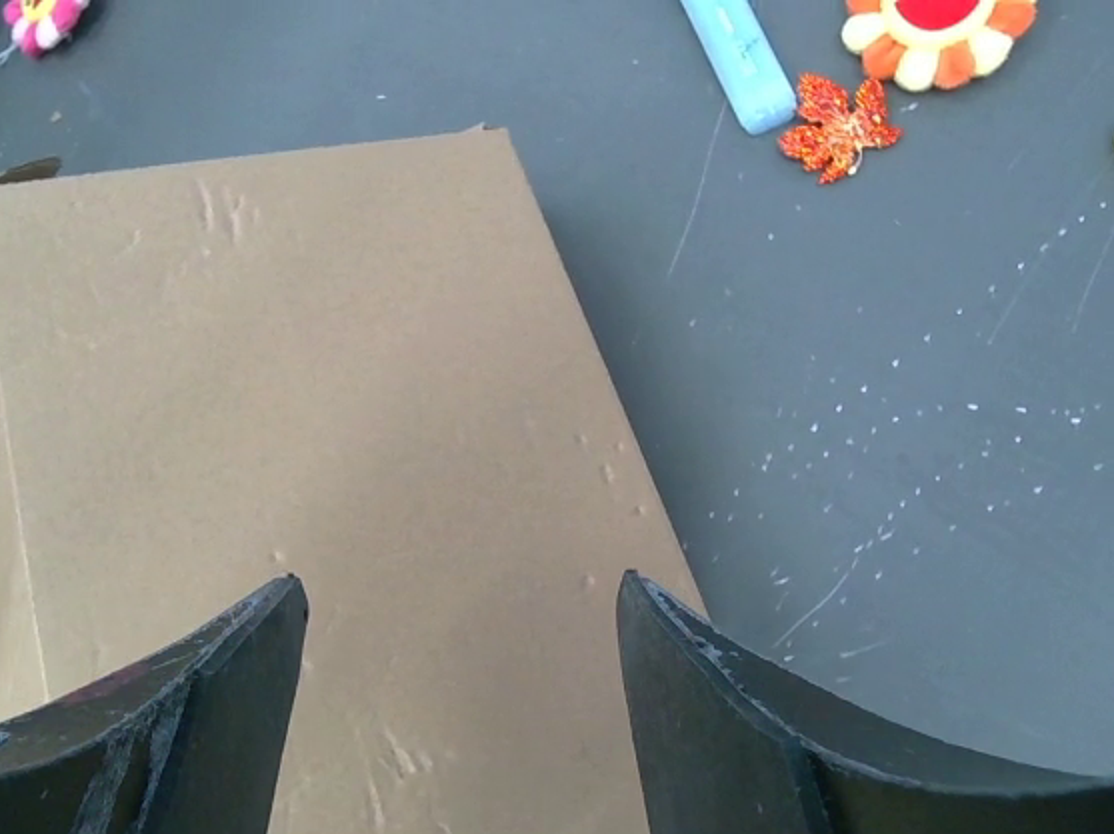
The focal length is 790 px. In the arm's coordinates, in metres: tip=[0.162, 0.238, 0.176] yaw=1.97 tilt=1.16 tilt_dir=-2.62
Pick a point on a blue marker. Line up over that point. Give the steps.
Blue marker: at (749, 71)
Where the gripper would land: (537, 632)
Offset right in the picture: about 0.082 m
Offset up in the picture: about 0.236 m
Picture right, in the arm's axes = (cos(yaw), sin(yaw)) = (cos(1.97), sin(1.97)) = (-0.389, 0.921)
Picture up, in the arm's axes = (-sin(yaw), cos(yaw)) = (-0.921, -0.389)
Move = offset right * picture right + offset up * picture up = 0.082 * (-0.389, 0.921) + 0.236 * (-0.921, -0.389) = (-0.249, -0.016) m
Target = tip + move = (0.162, 0.238) + (-0.249, -0.016) = (-0.087, 0.222) m
Length of the move = sqrt((-0.249)^2 + (-0.016)^2) = 0.250 m
Already lined up (within 0.02 m)? 0.250 >= 0.02, so no
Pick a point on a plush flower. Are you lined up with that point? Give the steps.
Plush flower: at (923, 45)
Where the gripper would land: (537, 632)
Offset right in the picture: about 0.148 m
Offset up in the picture: about 0.232 m
Picture right, in the arm's axes = (cos(yaw), sin(yaw)) = (cos(1.97), sin(1.97)) = (-0.389, 0.921)
Picture up, in the arm's axes = (-sin(yaw), cos(yaw)) = (-0.921, -0.389)
Move = offset right * picture right + offset up * picture up = 0.148 * (-0.389, 0.921) + 0.232 * (-0.921, -0.389) = (-0.271, 0.046) m
Target = tip + move = (0.162, 0.238) + (-0.271, 0.046) = (-0.109, 0.284) m
Length of the move = sqrt((-0.271)^2 + 0.046^2) = 0.275 m
Lined up (within 0.02 m)? 0.275 >= 0.02, so no
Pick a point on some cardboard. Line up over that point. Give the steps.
Cardboard: at (211, 379)
Where the gripper would land: (537, 632)
Offset right in the picture: about -0.089 m
Offset up in the picture: about 0.071 m
Picture right, in the arm's axes = (cos(yaw), sin(yaw)) = (cos(1.97), sin(1.97)) = (-0.389, 0.921)
Picture up, in the arm's axes = (-sin(yaw), cos(yaw)) = (-0.921, -0.389)
Move = offset right * picture right + offset up * picture up = -0.089 * (-0.389, 0.921) + 0.071 * (-0.921, -0.389) = (-0.031, -0.110) m
Target = tip + move = (0.162, 0.238) + (-0.031, -0.110) = (0.131, 0.128) m
Length of the move = sqrt((-0.031)^2 + (-0.110)^2) = 0.114 m
Already lined up (within 0.02 m)? 0.114 >= 0.02, so no
